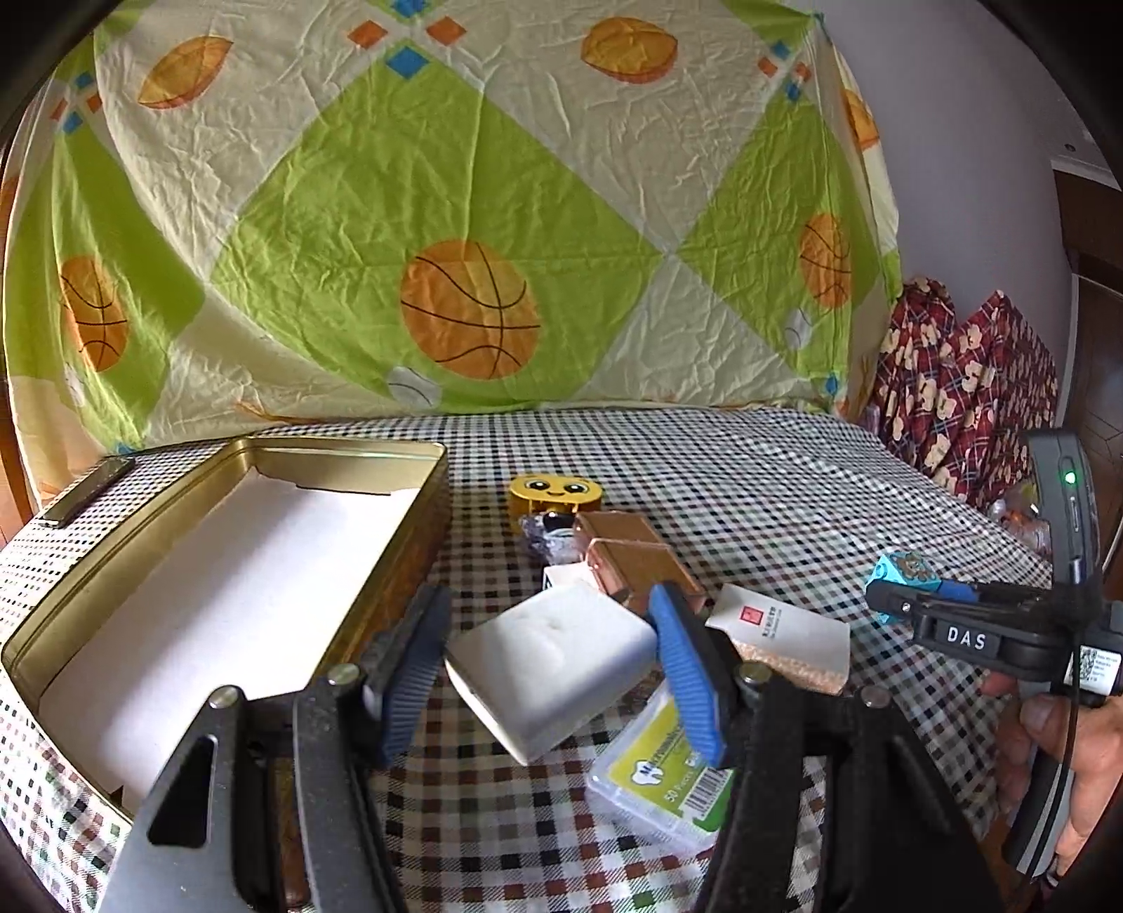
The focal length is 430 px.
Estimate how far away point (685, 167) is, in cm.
41.0
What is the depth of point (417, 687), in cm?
8.5
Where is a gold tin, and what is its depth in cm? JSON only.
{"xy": [411, 464], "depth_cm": 30.0}
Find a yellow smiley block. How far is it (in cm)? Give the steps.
Pixel: (535, 492)
Edges: (508, 507), (595, 482)
Size in pixels = √((595 - 508)² + (507 - 482)²) = 91 px
Actual size ≈ 6.2 cm
Distance = focal length × actual size / size in pixels = 430 × 6.2 / 91 = 29.3 cm
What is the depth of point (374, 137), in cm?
31.2
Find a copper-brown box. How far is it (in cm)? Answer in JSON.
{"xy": [622, 565], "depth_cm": 18.7}
